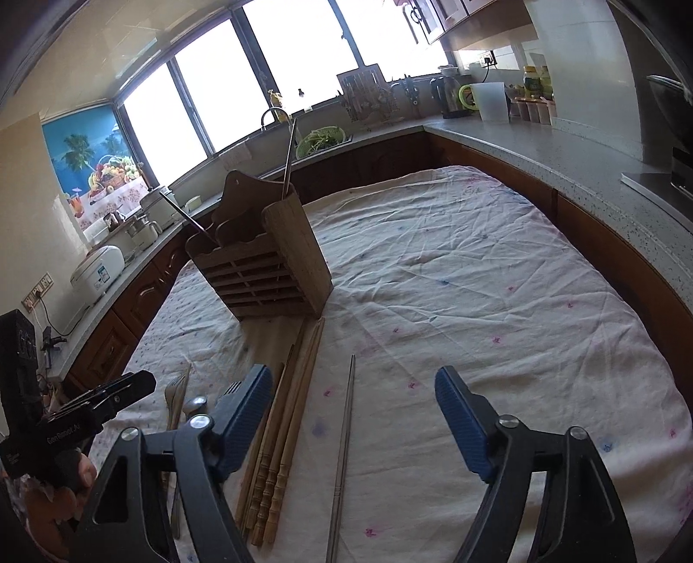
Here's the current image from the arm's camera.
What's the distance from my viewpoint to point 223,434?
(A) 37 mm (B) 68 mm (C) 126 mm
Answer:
(B)
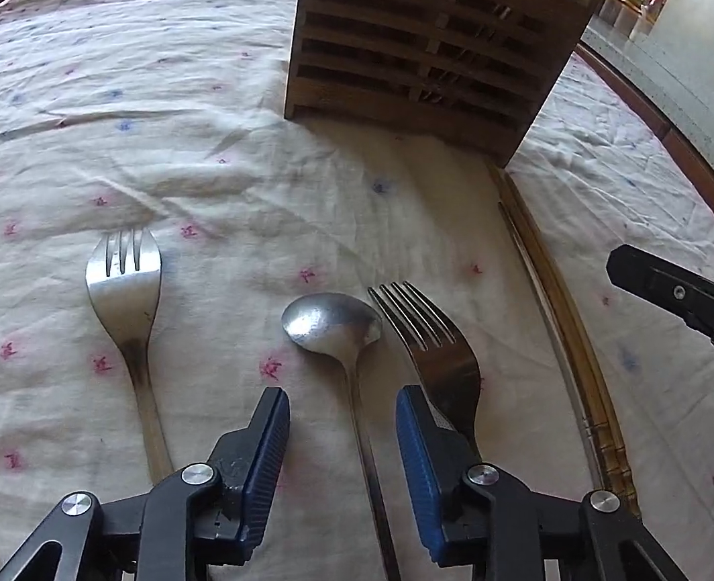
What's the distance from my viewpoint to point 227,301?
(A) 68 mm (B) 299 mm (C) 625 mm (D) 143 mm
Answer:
(D)
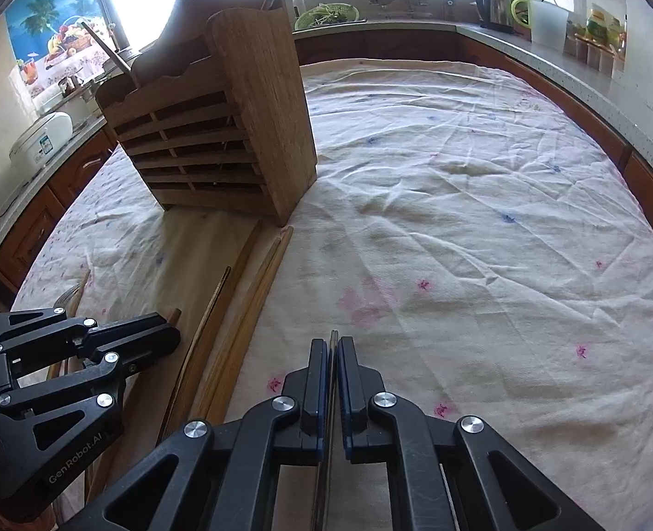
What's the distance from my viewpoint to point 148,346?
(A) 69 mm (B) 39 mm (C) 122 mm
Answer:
(C)
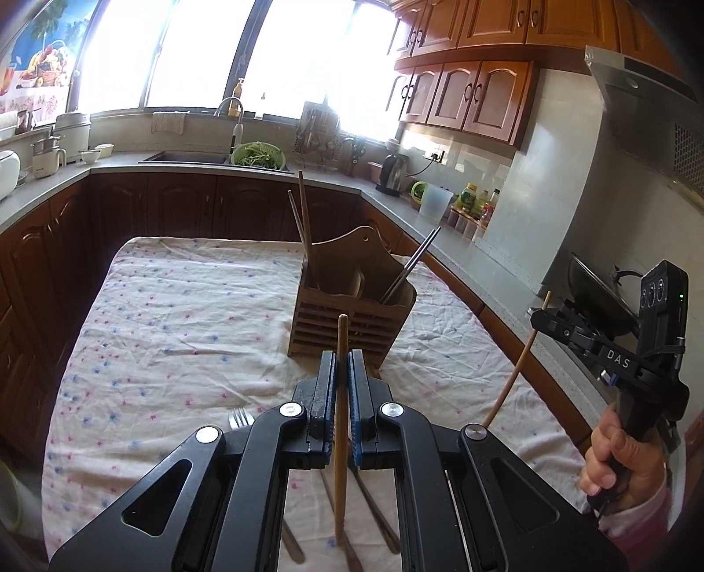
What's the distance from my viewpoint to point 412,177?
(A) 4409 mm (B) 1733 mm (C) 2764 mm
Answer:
(B)
